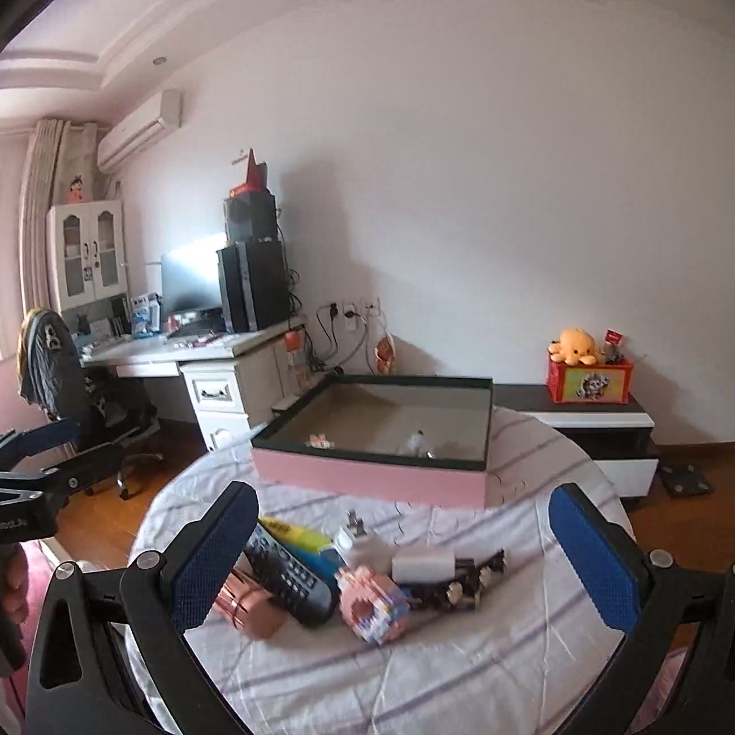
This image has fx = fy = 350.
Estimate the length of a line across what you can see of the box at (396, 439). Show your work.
True size ≈ 30.1 cm
Endpoints: (258, 433), (488, 444)
Size in the image = √((488 − 258)² + (444 − 433)²) = 230 px
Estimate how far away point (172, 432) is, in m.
2.09
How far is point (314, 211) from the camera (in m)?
1.41
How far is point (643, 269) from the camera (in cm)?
116.5
